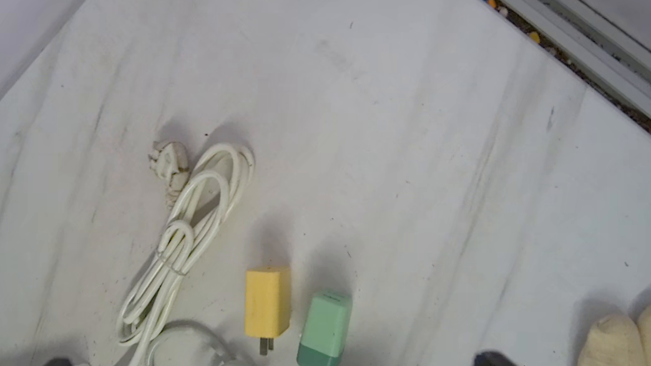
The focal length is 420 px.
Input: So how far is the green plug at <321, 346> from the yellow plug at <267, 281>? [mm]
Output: 54
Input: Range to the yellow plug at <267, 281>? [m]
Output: 0.302
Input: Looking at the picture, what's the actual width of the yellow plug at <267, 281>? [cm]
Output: 3.4
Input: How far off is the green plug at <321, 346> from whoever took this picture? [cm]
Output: 28.5
